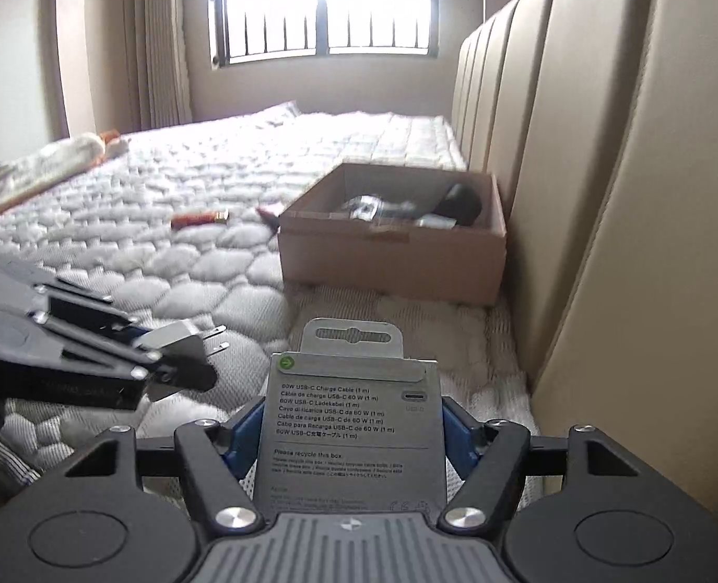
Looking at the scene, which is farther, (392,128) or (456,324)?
(392,128)

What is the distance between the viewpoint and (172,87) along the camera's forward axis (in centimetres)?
208.5

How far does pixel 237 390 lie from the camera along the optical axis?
0.832 ft

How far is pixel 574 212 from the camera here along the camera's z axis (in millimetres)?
201

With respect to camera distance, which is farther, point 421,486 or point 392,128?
point 392,128

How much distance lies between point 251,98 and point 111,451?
2584 mm

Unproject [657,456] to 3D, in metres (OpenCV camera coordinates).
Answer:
(0.113, 0.060, 0.103)

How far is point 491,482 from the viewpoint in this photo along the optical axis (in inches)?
2.54

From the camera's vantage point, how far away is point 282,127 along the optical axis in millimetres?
1171

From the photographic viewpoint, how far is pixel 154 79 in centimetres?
205.7

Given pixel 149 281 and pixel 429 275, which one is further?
pixel 149 281

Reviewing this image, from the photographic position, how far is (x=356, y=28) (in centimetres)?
196.3

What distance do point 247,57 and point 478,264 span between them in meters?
2.499

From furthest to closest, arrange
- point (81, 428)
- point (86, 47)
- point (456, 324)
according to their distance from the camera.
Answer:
1. point (86, 47)
2. point (456, 324)
3. point (81, 428)

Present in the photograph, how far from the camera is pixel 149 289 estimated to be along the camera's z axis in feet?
1.187

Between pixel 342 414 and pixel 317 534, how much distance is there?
0.212ft

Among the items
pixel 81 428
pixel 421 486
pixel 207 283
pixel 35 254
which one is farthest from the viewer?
pixel 35 254

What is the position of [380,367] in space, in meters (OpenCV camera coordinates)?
(0.007, 0.025, 0.126)

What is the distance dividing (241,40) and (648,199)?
2.669 meters

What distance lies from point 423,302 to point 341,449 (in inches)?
9.65

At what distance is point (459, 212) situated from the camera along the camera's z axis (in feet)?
1.451

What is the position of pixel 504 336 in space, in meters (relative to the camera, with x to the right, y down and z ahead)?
(0.120, 0.036, 0.301)

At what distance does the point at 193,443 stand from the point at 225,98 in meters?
2.663
